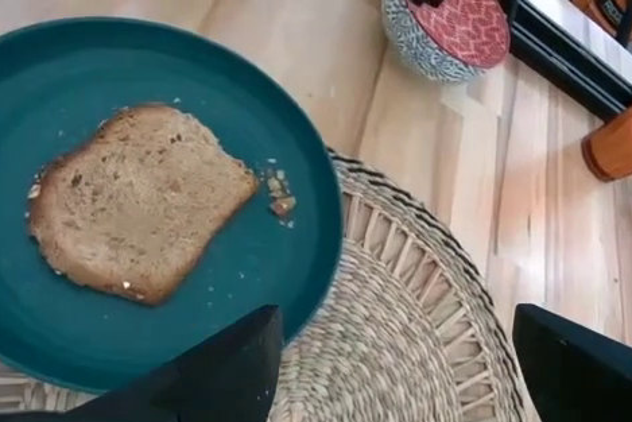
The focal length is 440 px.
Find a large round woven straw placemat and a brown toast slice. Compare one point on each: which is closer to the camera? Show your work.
Large round woven straw placemat: at (404, 364), depth ≈ 29.4 cm
Brown toast slice: at (136, 196), depth ≈ 22.4 cm
Depths: 22.4 < 29.4
Answer: brown toast slice
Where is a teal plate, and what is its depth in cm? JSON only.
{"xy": [15, 122], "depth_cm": 20.5}
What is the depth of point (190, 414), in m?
0.058
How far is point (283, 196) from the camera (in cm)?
27.3
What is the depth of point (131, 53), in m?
0.235
